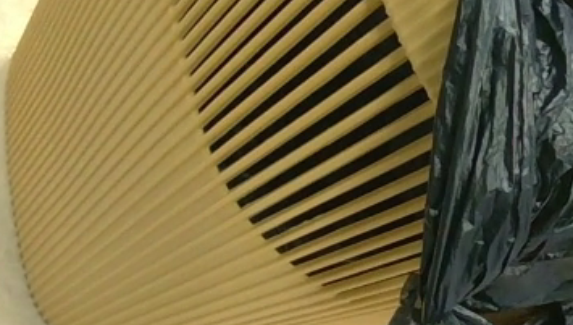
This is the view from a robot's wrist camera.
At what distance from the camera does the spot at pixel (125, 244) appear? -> Approximately 27.2 cm.
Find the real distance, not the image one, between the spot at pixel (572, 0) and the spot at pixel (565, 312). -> Approximately 20.8 cm.
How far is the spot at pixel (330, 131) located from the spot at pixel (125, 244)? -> Approximately 13.0 cm.
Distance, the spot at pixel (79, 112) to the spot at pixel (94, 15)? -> Approximately 3.8 cm.
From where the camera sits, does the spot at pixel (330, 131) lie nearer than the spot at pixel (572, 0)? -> Yes.
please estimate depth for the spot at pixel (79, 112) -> Approximately 29.4 cm.
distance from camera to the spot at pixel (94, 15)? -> Approximately 27.9 cm.
